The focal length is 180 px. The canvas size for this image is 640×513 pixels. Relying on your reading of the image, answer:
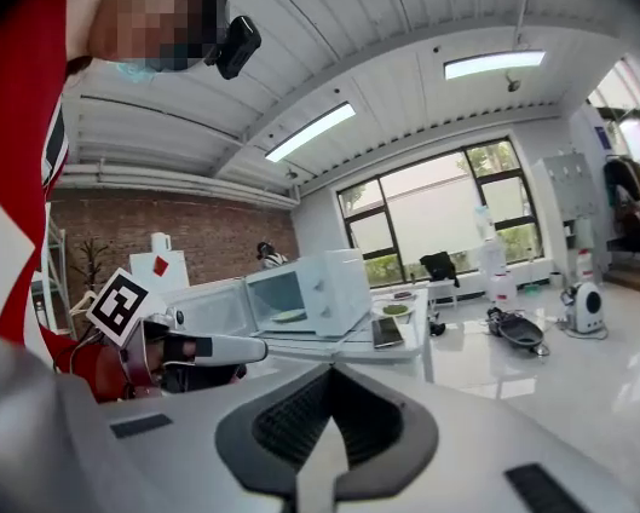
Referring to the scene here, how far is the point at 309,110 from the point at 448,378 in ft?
8.783

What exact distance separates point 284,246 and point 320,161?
61.63 inches

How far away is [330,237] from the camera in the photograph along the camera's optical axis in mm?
3240

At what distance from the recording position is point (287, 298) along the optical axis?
2.679ft

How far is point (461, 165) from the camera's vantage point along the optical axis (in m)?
2.179

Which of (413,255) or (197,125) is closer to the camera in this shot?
(197,125)

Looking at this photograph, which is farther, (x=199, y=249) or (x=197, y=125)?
(x=199, y=249)

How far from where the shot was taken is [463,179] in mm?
2192

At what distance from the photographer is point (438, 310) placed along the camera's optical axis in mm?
2072

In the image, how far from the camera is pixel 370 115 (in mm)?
1876

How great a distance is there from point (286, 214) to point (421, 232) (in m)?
2.449

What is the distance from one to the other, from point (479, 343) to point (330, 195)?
9.721 feet

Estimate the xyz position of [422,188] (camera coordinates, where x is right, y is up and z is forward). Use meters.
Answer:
(1.590, 1.101, 2.557)

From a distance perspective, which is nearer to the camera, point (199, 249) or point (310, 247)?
point (199, 249)

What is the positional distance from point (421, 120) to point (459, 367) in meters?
2.838

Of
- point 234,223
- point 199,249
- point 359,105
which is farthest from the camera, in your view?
point 234,223

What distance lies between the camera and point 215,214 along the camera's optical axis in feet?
7.865

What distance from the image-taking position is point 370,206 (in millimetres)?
3040

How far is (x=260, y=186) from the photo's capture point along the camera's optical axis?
2.967 m

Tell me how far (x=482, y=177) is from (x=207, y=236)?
394.6 centimetres

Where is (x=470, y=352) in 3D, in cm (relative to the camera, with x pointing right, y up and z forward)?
(116.0, -73.0, 104.0)

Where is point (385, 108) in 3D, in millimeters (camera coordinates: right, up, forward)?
(722, 1739, 1752)

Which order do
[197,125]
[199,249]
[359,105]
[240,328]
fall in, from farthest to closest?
[199,249] → [359,105] → [197,125] → [240,328]
